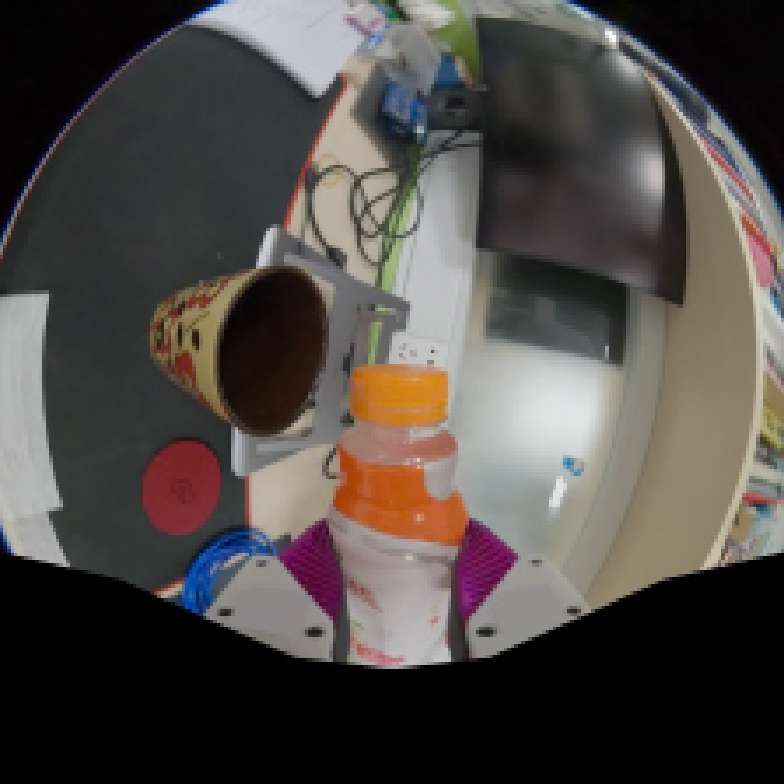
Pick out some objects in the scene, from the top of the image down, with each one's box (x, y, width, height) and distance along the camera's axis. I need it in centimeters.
1. black cable: [304, 130, 176, 143]; 37.3 cm
2. gray laptop stand: [231, 228, 179, 248]; 33.4 cm
3. patterned paper cup: [150, 266, 179, 172]; 20.0 cm
4. white power socket: [388, 332, 60, 39]; 44.0 cm
5. red round coaster: [144, 441, 76, 95]; 19.2 cm
6. blue cable: [182, 528, 94, 88]; 20.7 cm

